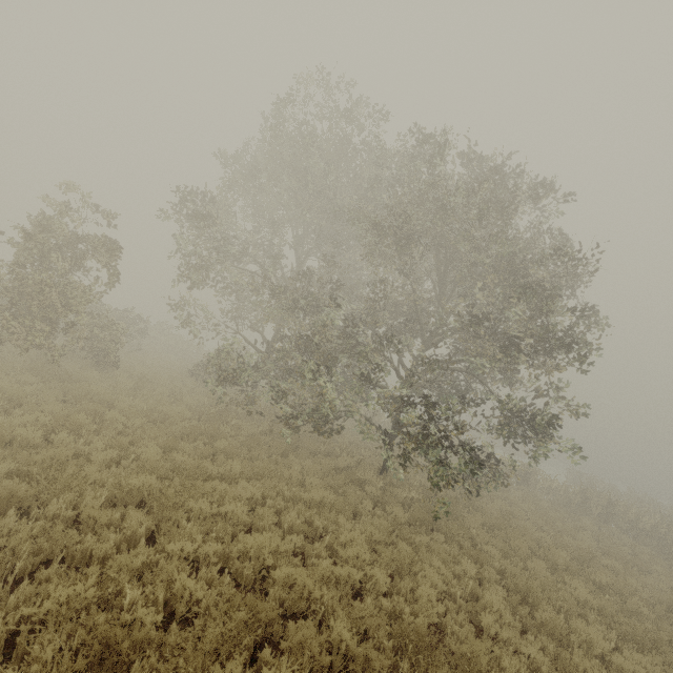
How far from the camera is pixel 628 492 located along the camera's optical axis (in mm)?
29219

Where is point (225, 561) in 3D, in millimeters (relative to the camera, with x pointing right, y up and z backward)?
(-1923, -3891, -5832)

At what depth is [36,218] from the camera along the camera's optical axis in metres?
11.0

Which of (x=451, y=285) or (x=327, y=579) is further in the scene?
(x=451, y=285)

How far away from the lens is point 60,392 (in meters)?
10.2

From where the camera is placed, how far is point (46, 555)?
4.74 meters

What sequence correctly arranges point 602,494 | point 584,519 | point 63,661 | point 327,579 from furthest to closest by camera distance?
1. point 602,494
2. point 584,519
3. point 327,579
4. point 63,661

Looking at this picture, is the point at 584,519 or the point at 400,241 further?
the point at 584,519

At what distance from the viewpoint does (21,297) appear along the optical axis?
1124cm

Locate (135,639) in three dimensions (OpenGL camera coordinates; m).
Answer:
(-2.23, -3.37, -3.73)

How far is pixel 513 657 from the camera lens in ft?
18.4

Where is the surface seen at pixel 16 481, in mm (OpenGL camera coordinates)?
(-5252, -2372, -5520)

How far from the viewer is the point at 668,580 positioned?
460 inches

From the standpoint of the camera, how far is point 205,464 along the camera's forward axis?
8453 millimetres

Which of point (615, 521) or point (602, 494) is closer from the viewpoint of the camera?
point (615, 521)

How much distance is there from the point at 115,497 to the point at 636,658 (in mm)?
10628

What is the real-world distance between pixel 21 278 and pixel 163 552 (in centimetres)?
1063

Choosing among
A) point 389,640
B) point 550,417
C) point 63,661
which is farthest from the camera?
point 550,417

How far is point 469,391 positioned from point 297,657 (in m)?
12.3

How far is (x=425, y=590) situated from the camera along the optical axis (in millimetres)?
6180

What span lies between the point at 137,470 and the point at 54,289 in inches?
306

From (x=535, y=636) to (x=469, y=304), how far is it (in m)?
8.21

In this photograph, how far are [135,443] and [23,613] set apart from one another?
577 centimetres
